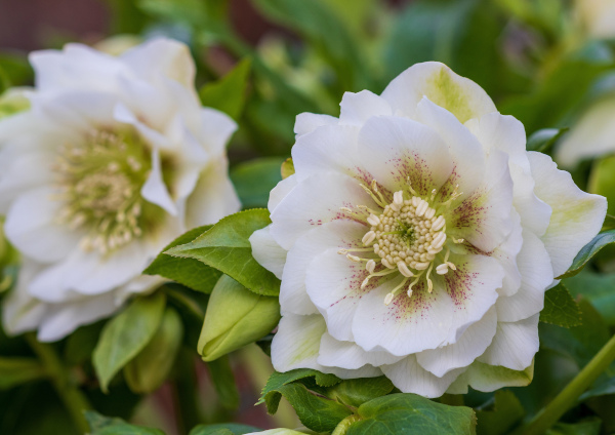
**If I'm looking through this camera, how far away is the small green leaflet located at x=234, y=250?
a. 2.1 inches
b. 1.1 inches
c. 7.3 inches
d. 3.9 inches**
c

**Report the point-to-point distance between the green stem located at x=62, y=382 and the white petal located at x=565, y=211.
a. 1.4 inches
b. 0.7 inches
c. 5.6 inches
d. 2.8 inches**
c

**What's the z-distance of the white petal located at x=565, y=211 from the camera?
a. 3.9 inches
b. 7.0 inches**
b

